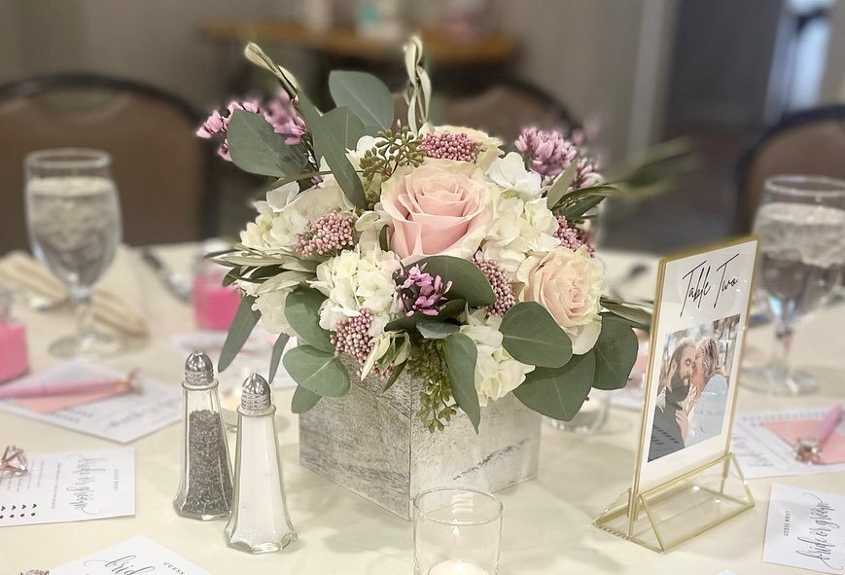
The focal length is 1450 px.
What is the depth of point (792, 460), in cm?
108.5
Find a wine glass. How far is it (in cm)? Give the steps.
Pixel: (75, 233)
Edge pixels: (65, 150), (88, 358)
Apparent size = sqrt((88 - 65)^2 + (358 - 150)^2) = 209 px
Actual size ≈ 18.5 cm
Distance from the camera = focal length * actual size / apparent size = 1450 * 18.5 / 209 = 128.3 cm
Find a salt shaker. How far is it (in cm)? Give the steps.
Pixel: (259, 477)
Edge pixels: (255, 374), (261, 551)
Apparent size = sqrt((261 - 255)^2 + (551 - 374)^2) = 177 px
Actual size ≈ 11.3 cm
Distance from the camera = focal length * actual size / apparent size = 1450 * 11.3 / 177 = 92.6 cm
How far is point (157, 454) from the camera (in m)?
1.064
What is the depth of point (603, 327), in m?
0.958
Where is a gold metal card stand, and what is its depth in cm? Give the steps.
Pixel: (681, 506)
Edge pixels: (599, 527), (745, 483)
Apparent size = sqrt((745 - 599)^2 + (527 - 483)^2) = 152 px
Actual size ≈ 10.4 cm
Distance from the camera = focal length * actual size / apparent size = 1450 * 10.4 / 152 = 99.2 cm
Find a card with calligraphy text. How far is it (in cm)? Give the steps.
Pixel: (694, 359)
Edge pixels: (663, 484), (718, 246)
Apparent size = sqrt((718 - 663)^2 + (484 - 246)^2) = 244 px
Actual size ≈ 16.0 cm
Distance from the camera = focal length * actual size / apparent size = 1450 * 16.0 / 244 = 95.1 cm
